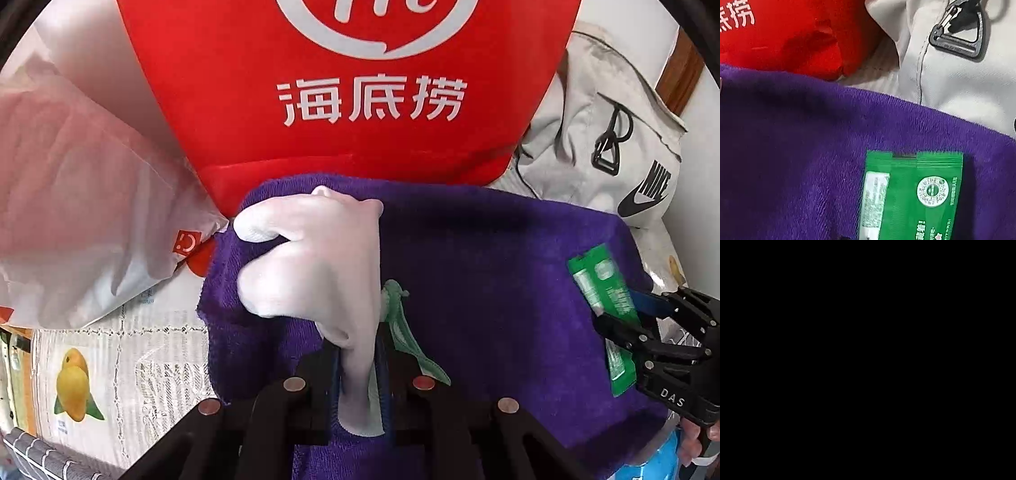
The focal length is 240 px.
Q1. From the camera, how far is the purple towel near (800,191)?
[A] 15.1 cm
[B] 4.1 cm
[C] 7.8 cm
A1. A

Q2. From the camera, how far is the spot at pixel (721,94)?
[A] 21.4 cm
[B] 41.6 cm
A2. A

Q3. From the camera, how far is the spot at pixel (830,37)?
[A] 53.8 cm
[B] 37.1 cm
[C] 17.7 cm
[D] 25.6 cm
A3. C

